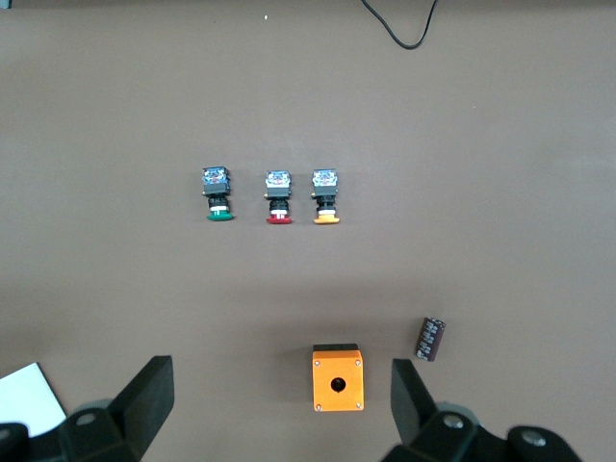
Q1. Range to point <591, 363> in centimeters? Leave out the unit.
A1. 59.1

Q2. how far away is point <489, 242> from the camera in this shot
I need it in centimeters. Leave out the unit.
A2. 58.5

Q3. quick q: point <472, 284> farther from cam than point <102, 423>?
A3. Yes

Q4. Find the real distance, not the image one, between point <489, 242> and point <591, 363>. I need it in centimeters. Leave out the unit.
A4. 25.7

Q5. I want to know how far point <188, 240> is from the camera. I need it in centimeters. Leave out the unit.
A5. 59.3

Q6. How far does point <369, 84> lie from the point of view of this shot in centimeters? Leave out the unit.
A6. 57.8

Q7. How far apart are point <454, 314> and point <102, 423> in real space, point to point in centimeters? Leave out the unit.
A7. 57.1

